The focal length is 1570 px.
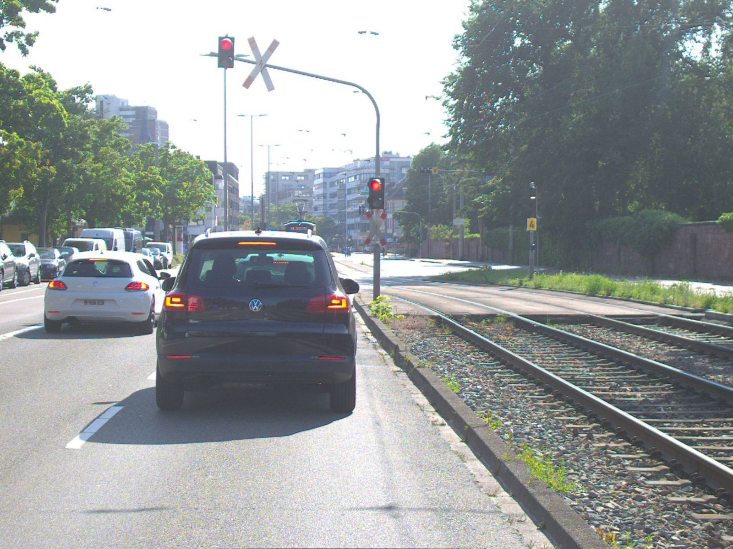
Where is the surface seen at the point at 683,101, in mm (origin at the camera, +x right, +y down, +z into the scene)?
(14728, -7996, 73146)

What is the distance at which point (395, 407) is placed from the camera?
14901 mm

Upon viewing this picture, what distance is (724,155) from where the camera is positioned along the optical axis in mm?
73838

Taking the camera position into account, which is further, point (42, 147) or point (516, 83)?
point (516, 83)

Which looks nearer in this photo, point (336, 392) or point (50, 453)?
point (50, 453)

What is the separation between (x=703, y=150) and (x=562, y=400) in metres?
59.3

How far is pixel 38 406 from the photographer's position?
14192 millimetres

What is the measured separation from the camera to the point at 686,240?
6040 centimetres

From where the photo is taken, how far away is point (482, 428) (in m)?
12.4

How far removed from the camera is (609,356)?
21.9m

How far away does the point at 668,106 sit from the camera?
74231 mm

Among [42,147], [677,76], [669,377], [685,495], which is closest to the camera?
[685,495]

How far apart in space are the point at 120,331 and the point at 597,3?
5534cm

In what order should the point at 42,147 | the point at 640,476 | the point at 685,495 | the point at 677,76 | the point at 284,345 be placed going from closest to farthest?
1. the point at 685,495
2. the point at 640,476
3. the point at 284,345
4. the point at 42,147
5. the point at 677,76

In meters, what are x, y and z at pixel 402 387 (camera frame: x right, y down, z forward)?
(0.39, 1.22, 17.12)

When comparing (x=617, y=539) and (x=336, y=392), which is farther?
(x=336, y=392)

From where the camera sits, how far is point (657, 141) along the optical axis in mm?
74131

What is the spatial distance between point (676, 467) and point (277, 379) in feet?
13.0

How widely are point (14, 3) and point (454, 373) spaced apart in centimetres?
4239

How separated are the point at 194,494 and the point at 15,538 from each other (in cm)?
159

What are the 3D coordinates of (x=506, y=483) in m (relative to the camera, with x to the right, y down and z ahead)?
(0.92, 1.37, 10.37)

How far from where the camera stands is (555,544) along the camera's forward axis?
819cm

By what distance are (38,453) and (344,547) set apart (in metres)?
3.89
